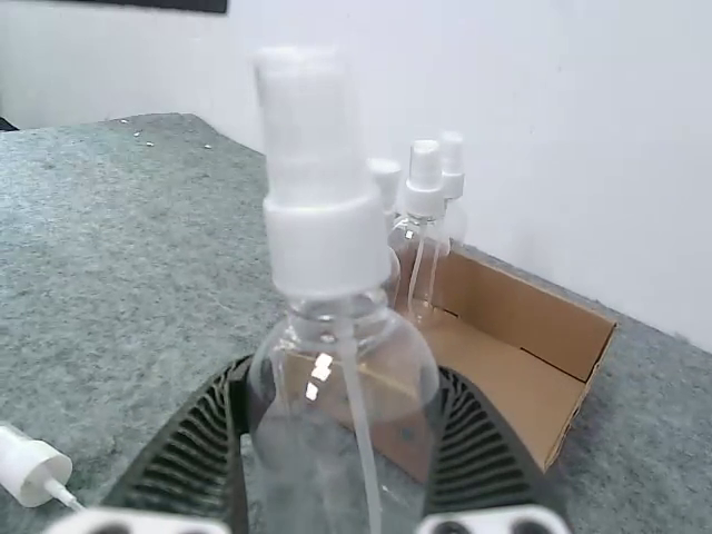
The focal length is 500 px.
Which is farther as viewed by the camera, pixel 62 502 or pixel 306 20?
pixel 306 20

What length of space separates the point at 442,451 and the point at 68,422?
23.6 centimetres

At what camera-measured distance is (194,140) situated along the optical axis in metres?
0.635

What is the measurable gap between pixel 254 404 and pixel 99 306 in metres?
0.277

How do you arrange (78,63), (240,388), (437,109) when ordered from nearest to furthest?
(240,388) < (437,109) < (78,63)

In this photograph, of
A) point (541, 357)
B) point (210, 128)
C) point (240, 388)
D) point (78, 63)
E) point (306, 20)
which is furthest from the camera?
point (78, 63)

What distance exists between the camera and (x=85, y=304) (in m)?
0.339

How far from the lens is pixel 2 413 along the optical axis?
25.6cm

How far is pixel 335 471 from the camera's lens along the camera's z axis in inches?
4.30

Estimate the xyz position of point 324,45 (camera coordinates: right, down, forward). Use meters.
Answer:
(-0.046, -0.238, 0.538)

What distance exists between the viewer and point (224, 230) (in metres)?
0.455

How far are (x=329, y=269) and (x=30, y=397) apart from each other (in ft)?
0.821

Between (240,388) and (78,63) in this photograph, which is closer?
(240,388)

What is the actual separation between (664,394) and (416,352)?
325 millimetres

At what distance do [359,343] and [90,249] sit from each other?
0.359m

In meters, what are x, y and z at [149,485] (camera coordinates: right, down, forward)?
(-0.036, 0.036, 0.083)

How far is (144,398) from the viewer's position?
279 millimetres

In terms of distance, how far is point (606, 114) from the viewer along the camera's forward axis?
0.397 m

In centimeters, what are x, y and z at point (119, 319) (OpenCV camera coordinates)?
(-16.2, 3.4, 33.0)

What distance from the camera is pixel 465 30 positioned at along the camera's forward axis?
44.3 cm

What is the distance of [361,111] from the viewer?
53.6cm

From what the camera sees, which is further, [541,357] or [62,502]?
[541,357]

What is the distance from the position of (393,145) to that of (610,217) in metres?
0.221
